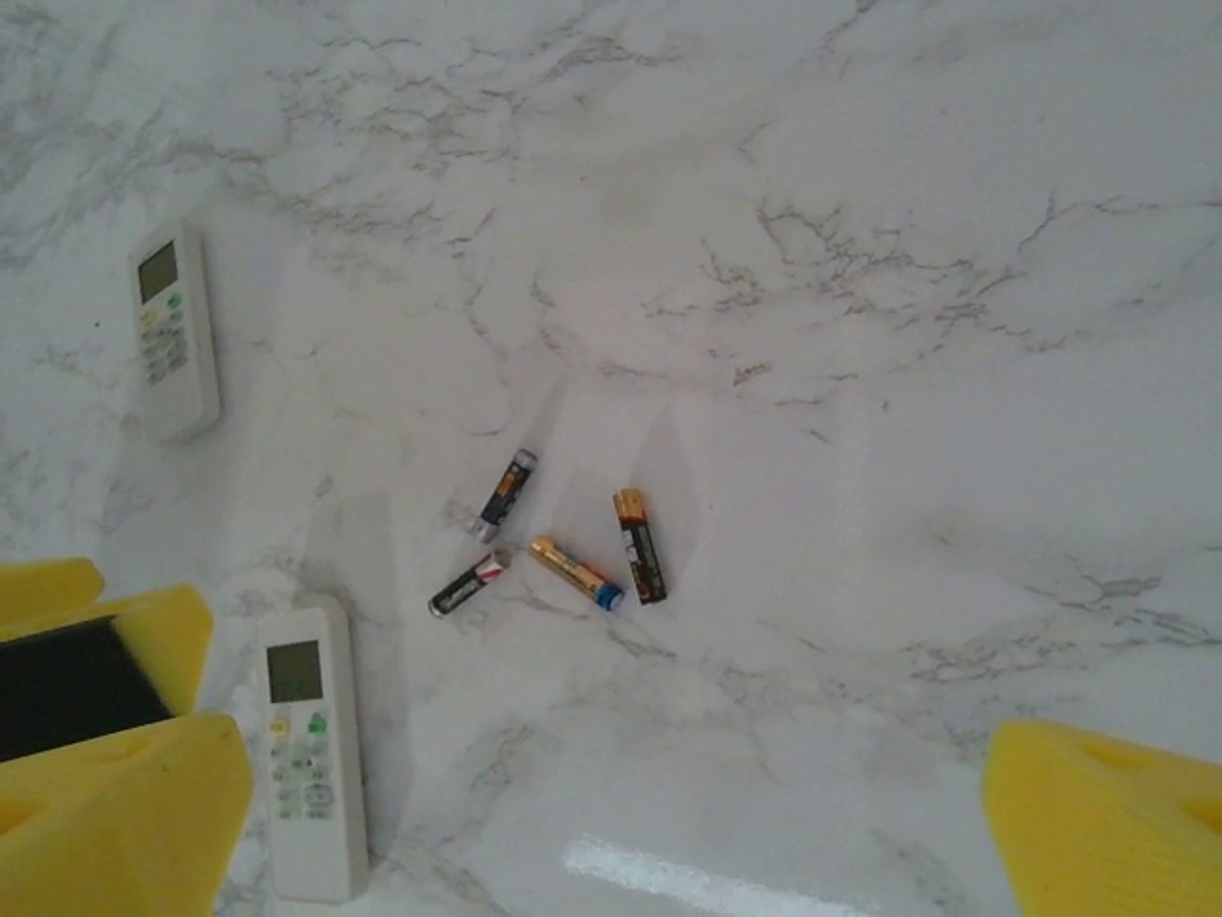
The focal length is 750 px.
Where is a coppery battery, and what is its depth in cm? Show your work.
Position in the image: (631, 501)
Edge pixels: (626, 490), (654, 601)
Apparent size = √((654 - 626)² + (601 - 490)²) = 114 px
True size ≈ 4.2 cm
Depth = focal length × true size / apparent size = 750 × 4.2 / 114 = 27.6 cm
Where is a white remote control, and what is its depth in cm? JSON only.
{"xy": [312, 759], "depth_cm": 34.2}
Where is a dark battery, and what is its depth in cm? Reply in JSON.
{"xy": [524, 463], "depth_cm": 30.7}
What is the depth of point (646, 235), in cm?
29.7
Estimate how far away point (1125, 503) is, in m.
0.211
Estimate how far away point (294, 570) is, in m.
0.381
